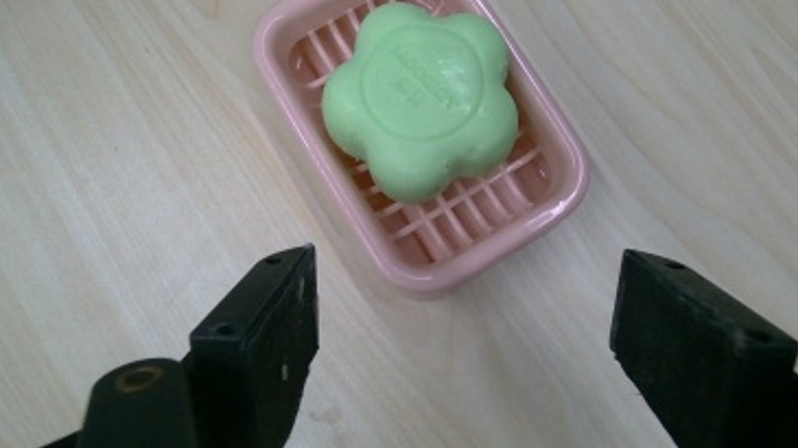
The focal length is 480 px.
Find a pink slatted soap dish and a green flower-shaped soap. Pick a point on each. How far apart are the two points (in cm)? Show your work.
Pink slatted soap dish: at (552, 204), depth ≈ 16.5 cm
Green flower-shaped soap: at (420, 97), depth ≈ 14.7 cm
Offset across the image ≈ 5.5 cm
Depth offset = 16.5 − 14.7 = 1.8 cm
Total distance = √(offset across the image² + depth offset²) = √(5.5² + 1.8²) = 5.8 cm
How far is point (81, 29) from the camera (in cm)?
20.8
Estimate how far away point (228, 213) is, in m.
0.20
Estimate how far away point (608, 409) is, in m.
0.19
